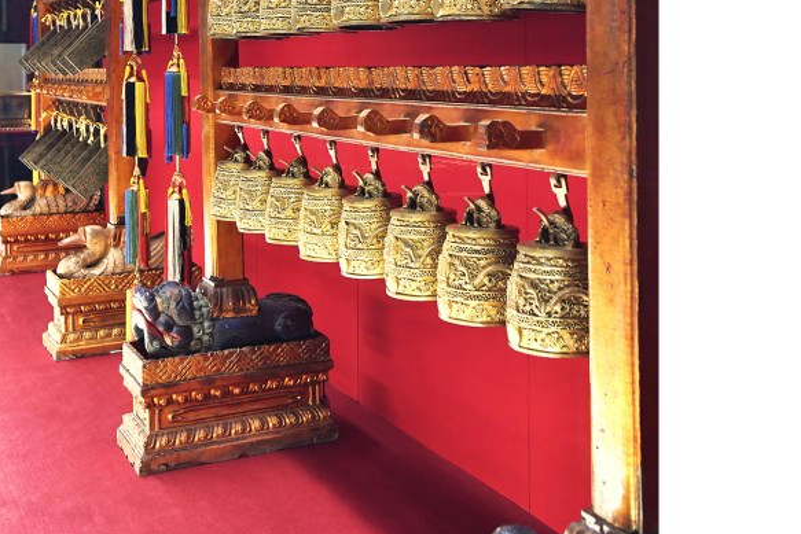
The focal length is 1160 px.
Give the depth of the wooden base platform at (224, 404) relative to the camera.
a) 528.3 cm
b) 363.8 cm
b
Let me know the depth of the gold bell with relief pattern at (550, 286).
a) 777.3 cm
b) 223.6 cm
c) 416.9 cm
b
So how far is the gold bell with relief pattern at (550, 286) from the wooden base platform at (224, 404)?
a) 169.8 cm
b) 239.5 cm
a
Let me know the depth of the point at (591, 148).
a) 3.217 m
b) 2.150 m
b
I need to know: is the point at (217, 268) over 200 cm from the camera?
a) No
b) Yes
b
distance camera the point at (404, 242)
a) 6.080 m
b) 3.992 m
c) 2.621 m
c
